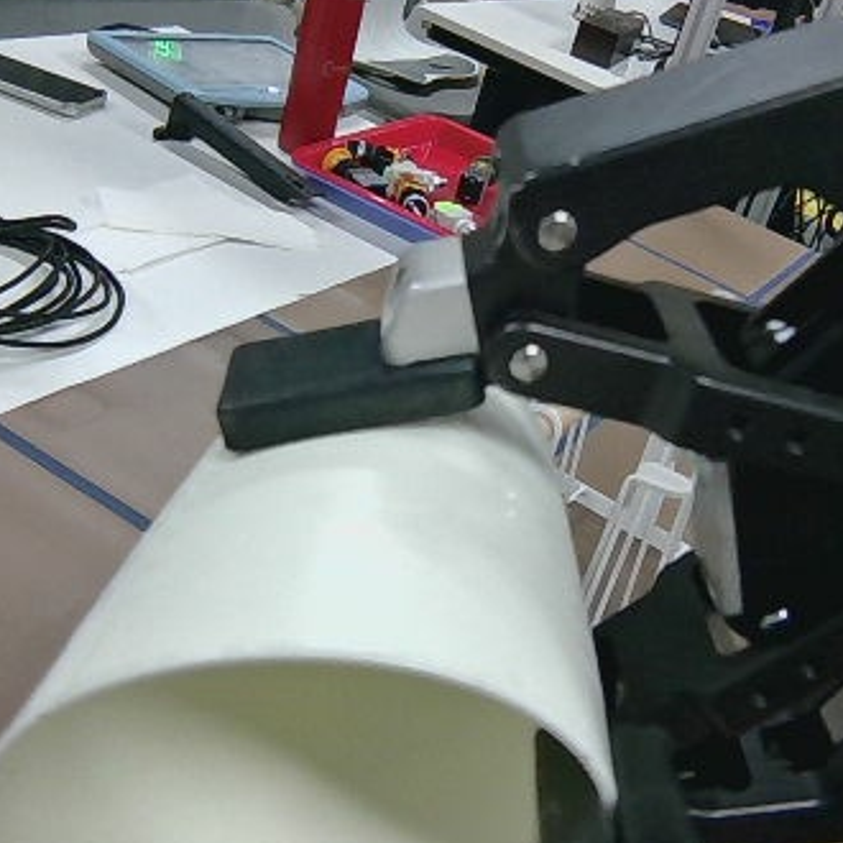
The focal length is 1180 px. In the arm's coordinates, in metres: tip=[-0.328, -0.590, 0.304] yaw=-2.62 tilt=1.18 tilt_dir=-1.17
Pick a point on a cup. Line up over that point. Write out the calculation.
Cup: at (320, 703)
Where the gripper would land: (619, 799)
Offset right in the picture ≈ -0.041 m
Offset up in the picture ≈ 0.026 m
Picture right, in the arm's axes = (cos(yaw), sin(yaw)) = (cos(-2.62), sin(-2.62)) = (-0.867, -0.498)
Picture up, in the arm's axes = (-sin(yaw), cos(yaw)) = (0.498, -0.867)
Move = offset right * picture right + offset up * picture up = -0.041 * (-0.867, -0.498) + 0.026 * (0.498, -0.867) = (0.048, -0.002) m
Target = tip + move = (-0.328, -0.590) + (0.048, -0.002) = (-0.280, -0.592) m
Distance to move = sqrt(0.048^2 + (-0.002)^2) = 0.048 m
Lined up before the move (within 0.02 m)? 0.048 >= 0.02, so no
